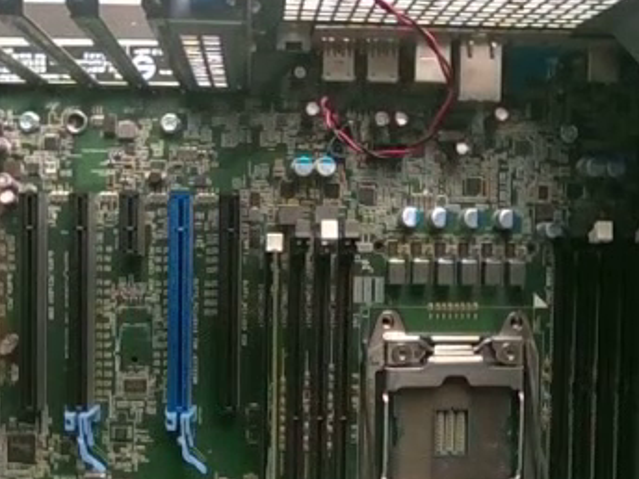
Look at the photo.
Seen from the camera, the surface at (145, 177) lies at a depth of 0.31 m.
Relative to the camera, the CPU socket @ (456, 426) sits at a depth of 0.32 m.
When the surface at (218, 10) and the surface at (65, 333) are compared by distance to the camera, the closer is the surface at (218, 10).
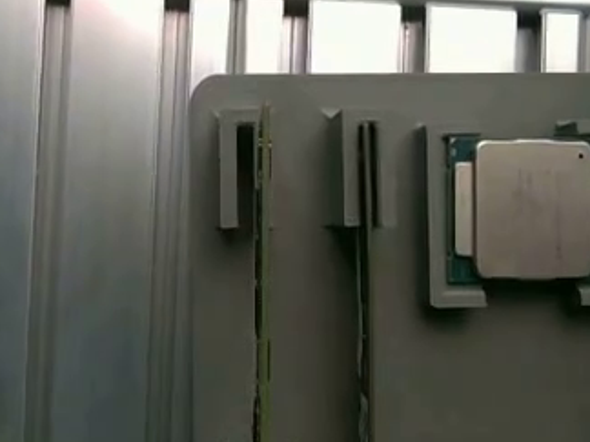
Seen from the camera, the surface at (372, 208) lies at a depth of 0.21 m.
Relative to the camera, the processor chip @ (532, 208) sits at a depth of 0.22 m.
